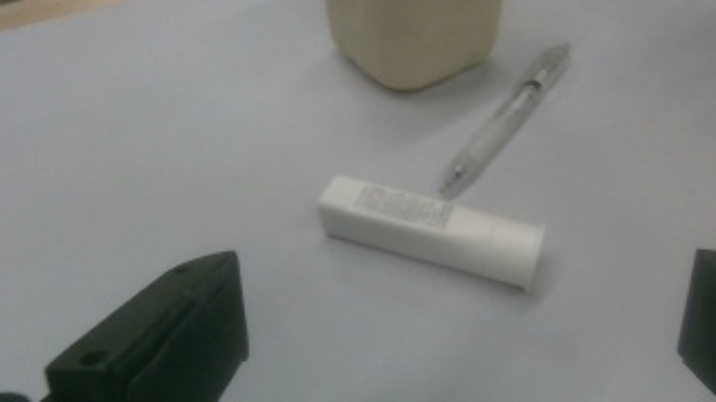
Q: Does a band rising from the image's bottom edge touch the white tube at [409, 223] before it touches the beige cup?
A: yes
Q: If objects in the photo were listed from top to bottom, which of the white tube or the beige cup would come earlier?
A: the beige cup
